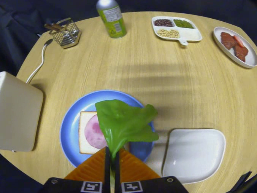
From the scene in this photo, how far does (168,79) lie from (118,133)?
20.9 centimetres

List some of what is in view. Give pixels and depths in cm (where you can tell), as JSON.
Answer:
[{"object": "leafy greens", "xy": [124, 124]}, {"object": "white tray", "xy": [195, 154], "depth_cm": 20.7}, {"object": "worktop", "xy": [132, 70], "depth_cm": 31.6}, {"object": "blue plate", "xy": [68, 128], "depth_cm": 25.9}, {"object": "toaster", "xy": [12, 112], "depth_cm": 20.1}]

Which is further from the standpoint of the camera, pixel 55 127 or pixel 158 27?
pixel 158 27

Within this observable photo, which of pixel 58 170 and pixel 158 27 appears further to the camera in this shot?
pixel 158 27

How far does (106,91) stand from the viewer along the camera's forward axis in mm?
262

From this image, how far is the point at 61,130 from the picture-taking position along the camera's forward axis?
246mm

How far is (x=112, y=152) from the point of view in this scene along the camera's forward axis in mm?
124

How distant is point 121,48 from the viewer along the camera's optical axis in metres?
0.353

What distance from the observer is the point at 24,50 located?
0.634 m

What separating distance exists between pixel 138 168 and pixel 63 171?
0.269 m

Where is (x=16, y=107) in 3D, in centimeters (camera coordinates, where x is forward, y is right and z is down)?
(21.5, -27.3, 2.9)

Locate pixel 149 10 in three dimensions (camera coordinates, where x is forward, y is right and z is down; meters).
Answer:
(0.447, 0.114, -0.458)

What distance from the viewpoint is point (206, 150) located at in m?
0.204

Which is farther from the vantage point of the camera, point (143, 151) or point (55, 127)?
point (55, 127)

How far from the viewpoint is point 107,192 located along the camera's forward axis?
0.194 ft

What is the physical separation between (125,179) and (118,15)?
1.295ft

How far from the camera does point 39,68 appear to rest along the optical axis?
15.53 inches

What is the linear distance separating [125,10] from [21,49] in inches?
31.30
